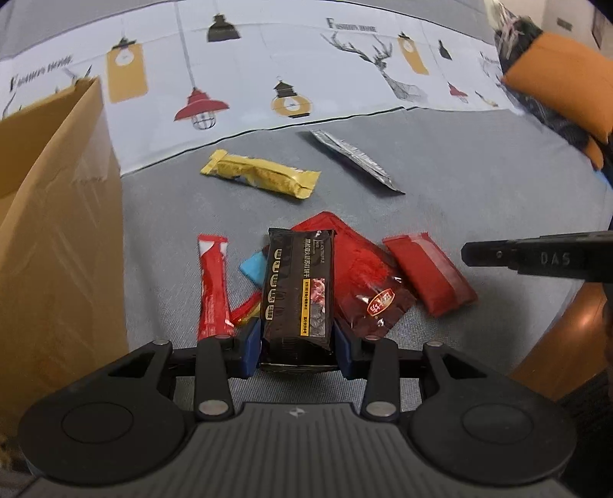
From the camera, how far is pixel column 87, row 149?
6.4 in.

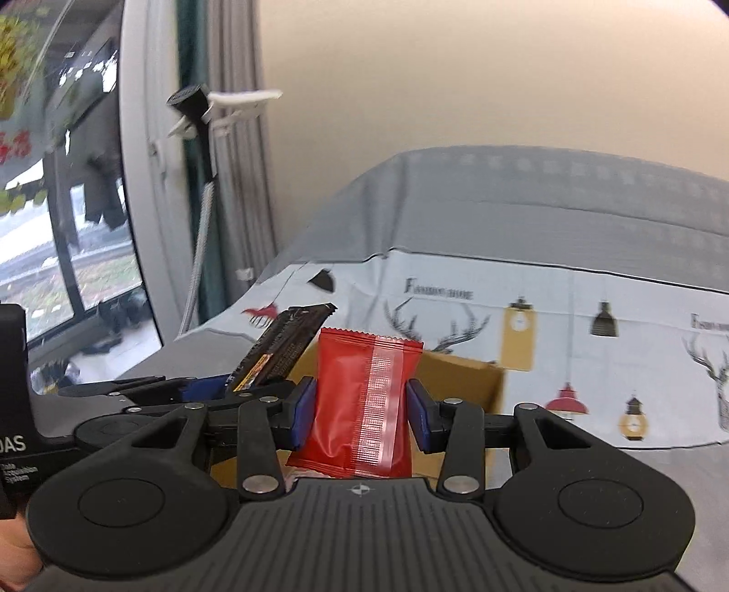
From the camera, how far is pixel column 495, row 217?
24.4 in.

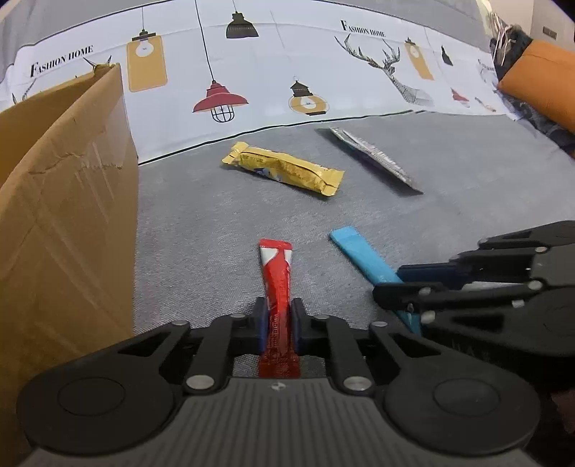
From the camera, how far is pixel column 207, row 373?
2.4 in.

